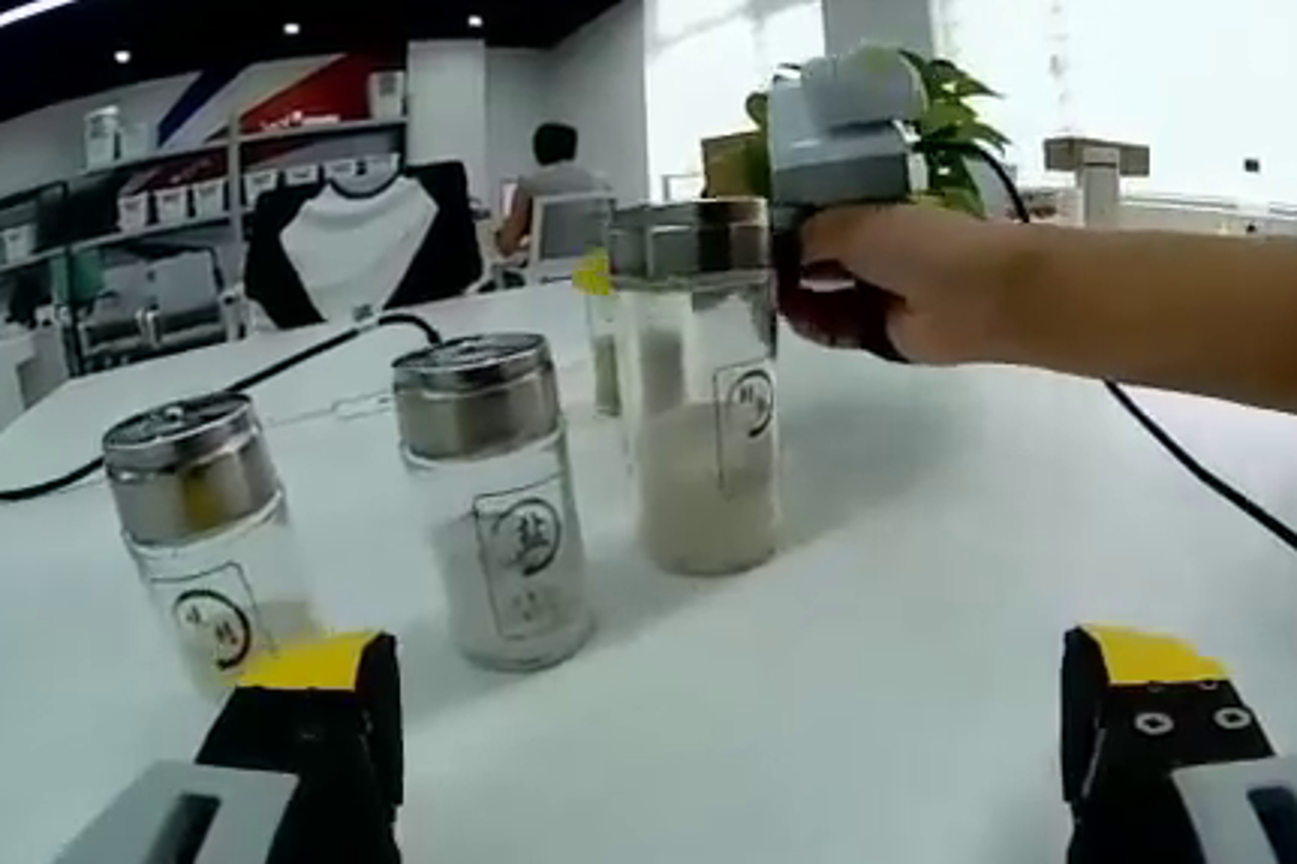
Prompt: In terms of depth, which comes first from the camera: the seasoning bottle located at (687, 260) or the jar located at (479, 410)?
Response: jar

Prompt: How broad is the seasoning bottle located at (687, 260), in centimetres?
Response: 4.9

